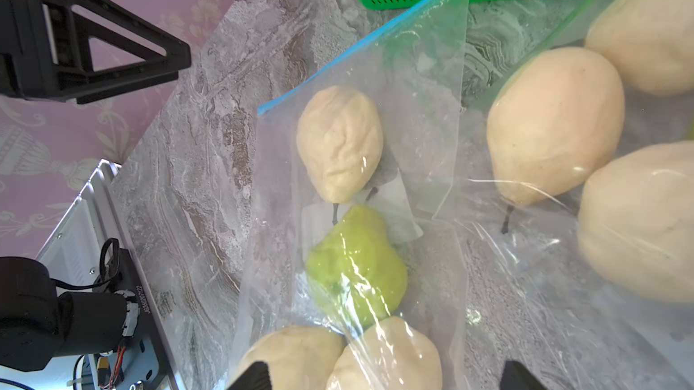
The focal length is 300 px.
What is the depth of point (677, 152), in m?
0.14
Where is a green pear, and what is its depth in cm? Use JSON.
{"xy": [356, 268], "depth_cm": 20.4}
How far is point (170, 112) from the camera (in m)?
0.47
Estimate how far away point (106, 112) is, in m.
0.51
